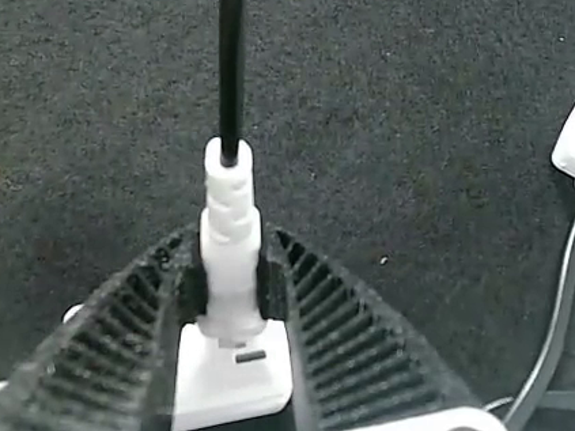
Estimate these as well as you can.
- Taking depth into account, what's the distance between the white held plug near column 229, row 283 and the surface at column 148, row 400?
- 4 cm
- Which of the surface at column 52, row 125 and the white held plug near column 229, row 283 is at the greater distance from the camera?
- the surface at column 52, row 125
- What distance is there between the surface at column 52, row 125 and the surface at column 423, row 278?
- 11 cm
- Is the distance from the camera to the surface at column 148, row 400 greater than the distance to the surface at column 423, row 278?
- no
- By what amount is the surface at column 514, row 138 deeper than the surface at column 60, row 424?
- 10 cm
